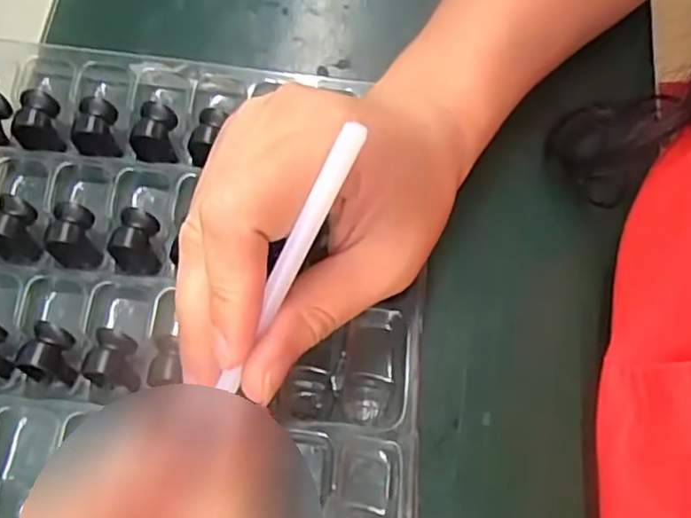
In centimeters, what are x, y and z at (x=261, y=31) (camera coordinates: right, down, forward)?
(-4.2, -11.4, 33.9)

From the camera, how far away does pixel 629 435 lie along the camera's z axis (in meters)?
0.24

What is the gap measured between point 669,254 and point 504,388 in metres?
0.10

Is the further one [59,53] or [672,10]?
[672,10]

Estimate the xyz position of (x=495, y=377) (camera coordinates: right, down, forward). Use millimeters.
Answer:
(68, 54, 312)

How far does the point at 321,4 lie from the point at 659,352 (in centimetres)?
23.0

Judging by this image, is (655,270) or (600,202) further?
(600,202)

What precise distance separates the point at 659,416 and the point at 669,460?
0.01 meters

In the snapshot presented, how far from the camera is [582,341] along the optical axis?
1.006ft

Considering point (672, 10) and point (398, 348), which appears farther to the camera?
point (672, 10)

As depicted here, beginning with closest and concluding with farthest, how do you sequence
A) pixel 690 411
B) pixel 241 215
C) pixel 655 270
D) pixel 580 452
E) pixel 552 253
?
1. pixel 241 215
2. pixel 690 411
3. pixel 655 270
4. pixel 580 452
5. pixel 552 253

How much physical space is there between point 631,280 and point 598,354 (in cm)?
5.3

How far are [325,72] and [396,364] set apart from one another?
150mm

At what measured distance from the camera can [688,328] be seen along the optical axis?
0.742 feet

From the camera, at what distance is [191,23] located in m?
0.34

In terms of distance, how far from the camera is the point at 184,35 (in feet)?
1.12

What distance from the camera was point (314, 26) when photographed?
0.34 meters

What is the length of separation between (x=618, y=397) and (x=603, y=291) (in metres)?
0.07

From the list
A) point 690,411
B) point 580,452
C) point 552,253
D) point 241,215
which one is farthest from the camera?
point 552,253

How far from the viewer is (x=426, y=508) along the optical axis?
264mm

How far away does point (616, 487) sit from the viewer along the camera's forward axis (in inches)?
9.54

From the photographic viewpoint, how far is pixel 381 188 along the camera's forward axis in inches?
8.17

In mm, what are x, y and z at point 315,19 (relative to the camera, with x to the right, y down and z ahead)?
(-15, -120, 341)
